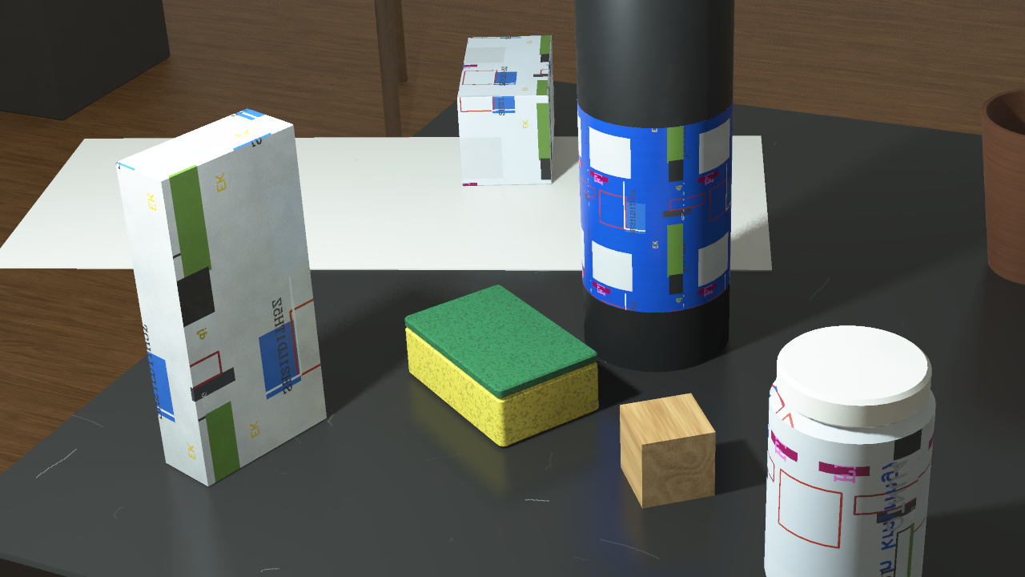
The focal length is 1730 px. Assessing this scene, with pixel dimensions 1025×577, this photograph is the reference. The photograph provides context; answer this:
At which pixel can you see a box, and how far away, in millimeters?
(507,110), 1225 millimeters

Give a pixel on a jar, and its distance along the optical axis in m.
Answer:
(849, 456), 0.764 m

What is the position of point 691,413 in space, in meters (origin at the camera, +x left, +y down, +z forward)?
(-0.093, 0.065, 0.905)

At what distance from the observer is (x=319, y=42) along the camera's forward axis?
11.772 feet

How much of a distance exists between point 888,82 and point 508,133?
2159 millimetres

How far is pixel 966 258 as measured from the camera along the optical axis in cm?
112.5

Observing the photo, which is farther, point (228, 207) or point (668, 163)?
point (668, 163)

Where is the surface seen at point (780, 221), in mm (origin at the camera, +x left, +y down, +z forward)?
(-183, -46, 1184)

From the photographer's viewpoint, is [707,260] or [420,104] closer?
[707,260]

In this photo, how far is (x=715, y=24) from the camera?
0.929 m

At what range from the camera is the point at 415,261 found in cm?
115.4

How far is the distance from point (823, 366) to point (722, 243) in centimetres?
22.9

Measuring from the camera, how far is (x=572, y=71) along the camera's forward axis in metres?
3.377

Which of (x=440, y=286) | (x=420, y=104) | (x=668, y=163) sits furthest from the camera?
(x=420, y=104)

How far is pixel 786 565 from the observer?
2.661ft

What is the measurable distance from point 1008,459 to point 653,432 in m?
0.195

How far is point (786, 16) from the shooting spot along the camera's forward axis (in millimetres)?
3598

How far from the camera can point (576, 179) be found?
4.122 feet

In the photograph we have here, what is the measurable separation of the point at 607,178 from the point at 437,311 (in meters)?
0.131
